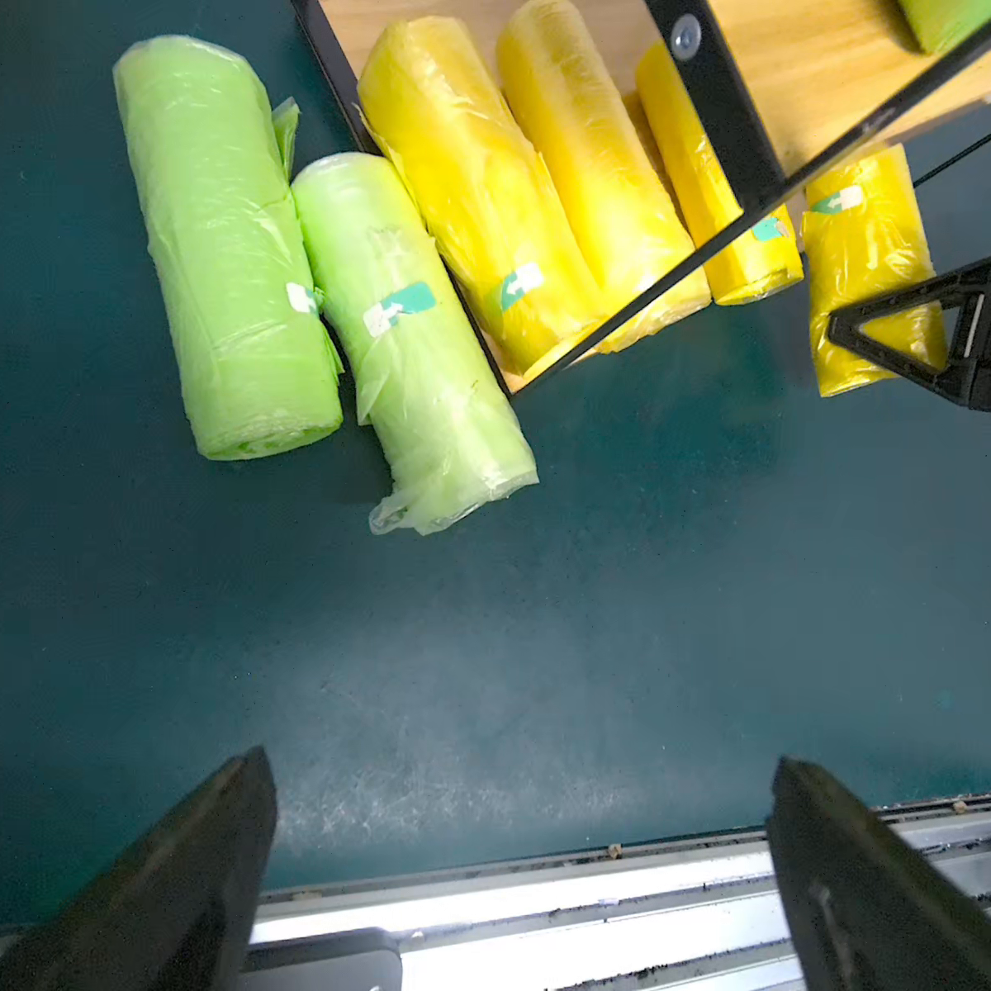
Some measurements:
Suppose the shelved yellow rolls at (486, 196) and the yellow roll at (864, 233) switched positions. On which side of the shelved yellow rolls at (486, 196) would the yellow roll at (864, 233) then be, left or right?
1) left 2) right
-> 1)
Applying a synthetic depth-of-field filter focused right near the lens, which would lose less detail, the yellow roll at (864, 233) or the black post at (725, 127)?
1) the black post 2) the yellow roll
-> 1)
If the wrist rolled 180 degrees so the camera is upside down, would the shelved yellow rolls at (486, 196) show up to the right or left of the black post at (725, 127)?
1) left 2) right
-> 2)
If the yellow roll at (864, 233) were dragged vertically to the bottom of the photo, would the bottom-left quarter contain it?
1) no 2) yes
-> 1)
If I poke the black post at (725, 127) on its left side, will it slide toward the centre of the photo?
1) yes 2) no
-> 2)
